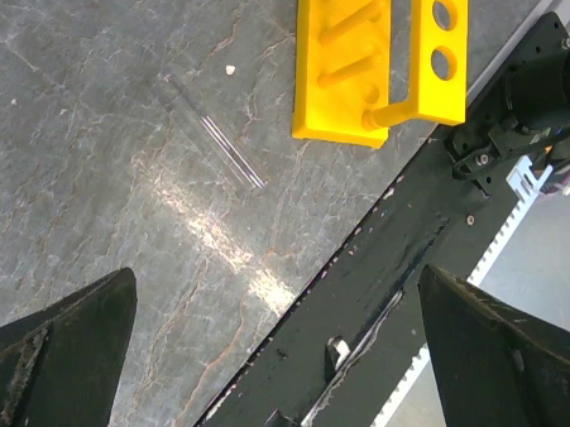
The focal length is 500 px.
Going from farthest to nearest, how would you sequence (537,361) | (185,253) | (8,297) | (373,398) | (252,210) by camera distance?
(373,398), (252,210), (185,253), (8,297), (537,361)

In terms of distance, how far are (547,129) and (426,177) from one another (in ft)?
0.51

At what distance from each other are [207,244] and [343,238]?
0.352 feet

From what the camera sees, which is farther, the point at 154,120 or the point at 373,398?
the point at 373,398

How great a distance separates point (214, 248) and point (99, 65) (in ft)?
0.44

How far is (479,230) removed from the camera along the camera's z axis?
0.44m

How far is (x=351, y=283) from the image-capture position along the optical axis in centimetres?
38.1

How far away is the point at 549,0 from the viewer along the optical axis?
49.7 cm

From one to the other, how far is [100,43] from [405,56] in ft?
0.79

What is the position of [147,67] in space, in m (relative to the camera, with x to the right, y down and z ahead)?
(-0.088, -0.093, 0.315)

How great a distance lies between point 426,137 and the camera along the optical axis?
1.376 ft

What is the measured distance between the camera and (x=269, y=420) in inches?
13.64

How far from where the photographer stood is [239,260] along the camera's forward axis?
1.117ft

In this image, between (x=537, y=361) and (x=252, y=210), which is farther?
(x=252, y=210)

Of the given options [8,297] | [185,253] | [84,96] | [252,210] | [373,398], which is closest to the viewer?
[8,297]

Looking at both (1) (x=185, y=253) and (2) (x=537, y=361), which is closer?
(2) (x=537, y=361)

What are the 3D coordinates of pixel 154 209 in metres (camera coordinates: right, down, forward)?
(-0.083, -0.003, 0.315)

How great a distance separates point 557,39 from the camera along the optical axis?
0.49m

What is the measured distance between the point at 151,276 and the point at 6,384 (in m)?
0.24

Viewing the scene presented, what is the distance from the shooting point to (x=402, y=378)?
399 millimetres

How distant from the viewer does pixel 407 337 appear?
1.318 feet

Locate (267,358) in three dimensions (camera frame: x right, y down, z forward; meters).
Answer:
(-0.013, 0.102, 0.347)

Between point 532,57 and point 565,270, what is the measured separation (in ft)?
0.70
